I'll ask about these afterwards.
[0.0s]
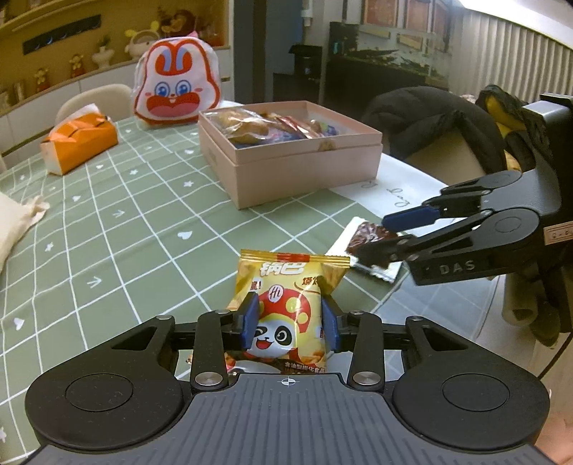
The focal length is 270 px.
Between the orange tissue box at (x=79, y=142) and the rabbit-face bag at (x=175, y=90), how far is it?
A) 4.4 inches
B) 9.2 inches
B
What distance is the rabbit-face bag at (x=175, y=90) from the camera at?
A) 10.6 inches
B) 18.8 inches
B
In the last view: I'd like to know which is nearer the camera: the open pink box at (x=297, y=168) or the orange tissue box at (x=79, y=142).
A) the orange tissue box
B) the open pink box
B
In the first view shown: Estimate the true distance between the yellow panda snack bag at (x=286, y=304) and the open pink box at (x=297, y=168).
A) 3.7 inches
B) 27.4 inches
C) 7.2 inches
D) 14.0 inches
C
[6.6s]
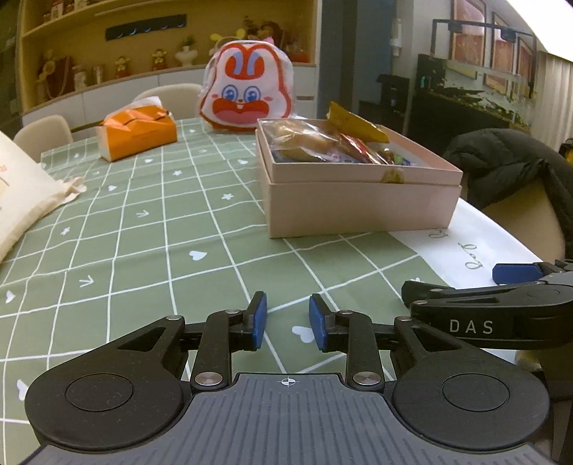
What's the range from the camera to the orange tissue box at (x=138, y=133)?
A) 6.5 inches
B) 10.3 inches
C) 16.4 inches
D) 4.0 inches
C
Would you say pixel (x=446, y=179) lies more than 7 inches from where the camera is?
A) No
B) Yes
B
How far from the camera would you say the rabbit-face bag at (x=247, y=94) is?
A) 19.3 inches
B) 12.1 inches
A
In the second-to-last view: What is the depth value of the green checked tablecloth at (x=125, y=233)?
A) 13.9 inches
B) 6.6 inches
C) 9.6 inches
C
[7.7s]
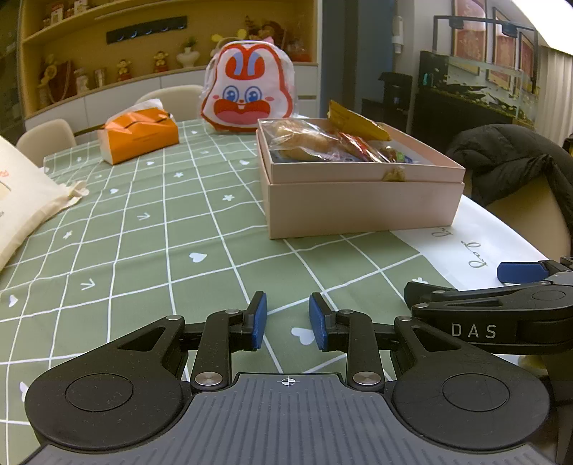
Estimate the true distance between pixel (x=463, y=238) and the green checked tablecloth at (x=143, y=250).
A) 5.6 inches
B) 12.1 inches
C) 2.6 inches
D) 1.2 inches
B
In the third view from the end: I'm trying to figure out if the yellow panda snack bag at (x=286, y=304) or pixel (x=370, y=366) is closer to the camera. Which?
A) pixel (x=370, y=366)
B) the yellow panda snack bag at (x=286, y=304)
A
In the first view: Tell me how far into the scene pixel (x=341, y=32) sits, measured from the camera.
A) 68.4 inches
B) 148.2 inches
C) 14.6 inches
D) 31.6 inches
A
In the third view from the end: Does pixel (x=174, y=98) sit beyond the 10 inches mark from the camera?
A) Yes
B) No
A
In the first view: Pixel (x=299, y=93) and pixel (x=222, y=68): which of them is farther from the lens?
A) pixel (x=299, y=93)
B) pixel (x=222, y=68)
A
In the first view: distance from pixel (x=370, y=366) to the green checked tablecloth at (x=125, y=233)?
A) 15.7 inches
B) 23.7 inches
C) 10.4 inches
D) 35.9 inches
C
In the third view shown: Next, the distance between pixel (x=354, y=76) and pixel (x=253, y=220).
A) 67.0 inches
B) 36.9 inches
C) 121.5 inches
C
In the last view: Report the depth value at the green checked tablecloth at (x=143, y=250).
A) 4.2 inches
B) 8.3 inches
B
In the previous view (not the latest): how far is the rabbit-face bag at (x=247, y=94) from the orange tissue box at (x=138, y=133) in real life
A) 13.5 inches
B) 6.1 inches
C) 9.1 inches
C
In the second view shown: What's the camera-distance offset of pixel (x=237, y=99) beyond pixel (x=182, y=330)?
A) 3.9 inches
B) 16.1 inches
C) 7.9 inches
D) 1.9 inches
B
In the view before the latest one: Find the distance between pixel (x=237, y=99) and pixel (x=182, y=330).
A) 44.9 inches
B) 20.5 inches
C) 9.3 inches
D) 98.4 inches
B
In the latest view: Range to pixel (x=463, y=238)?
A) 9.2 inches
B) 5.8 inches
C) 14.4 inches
A
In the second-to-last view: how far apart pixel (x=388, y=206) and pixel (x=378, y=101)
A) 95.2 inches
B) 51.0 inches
A
